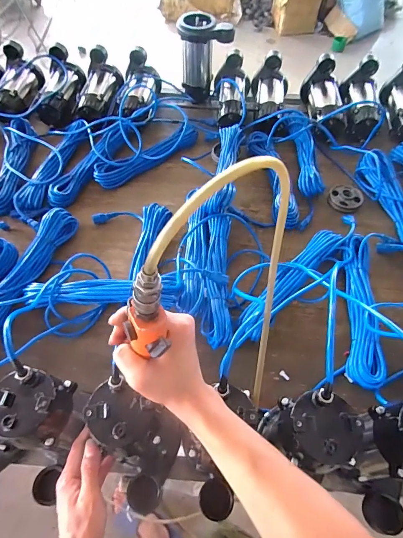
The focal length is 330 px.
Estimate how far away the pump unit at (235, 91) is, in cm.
105.7
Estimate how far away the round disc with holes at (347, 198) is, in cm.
90.7
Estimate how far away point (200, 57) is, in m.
1.02
